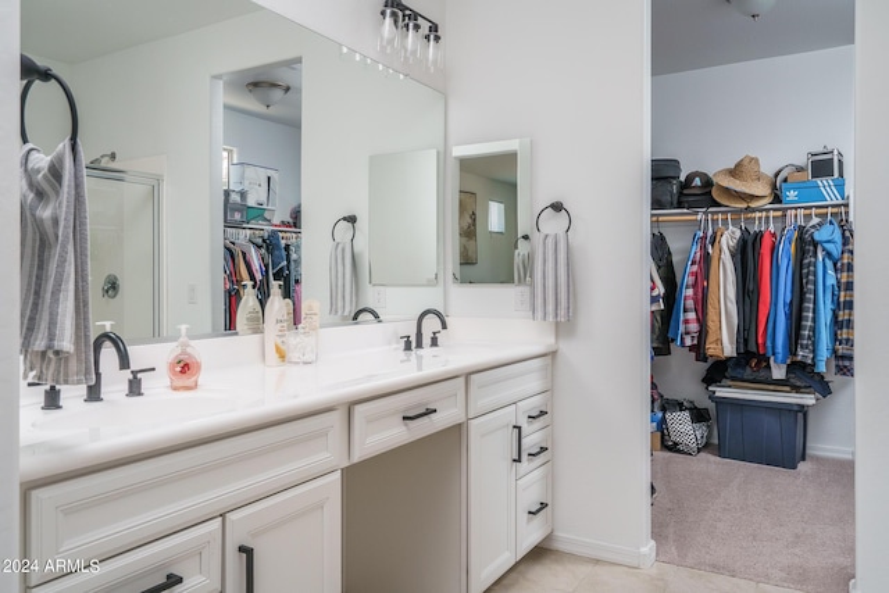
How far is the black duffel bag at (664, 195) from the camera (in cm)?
440.6
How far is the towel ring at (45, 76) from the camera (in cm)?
94.7
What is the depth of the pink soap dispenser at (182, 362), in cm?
164.1
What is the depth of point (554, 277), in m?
2.61
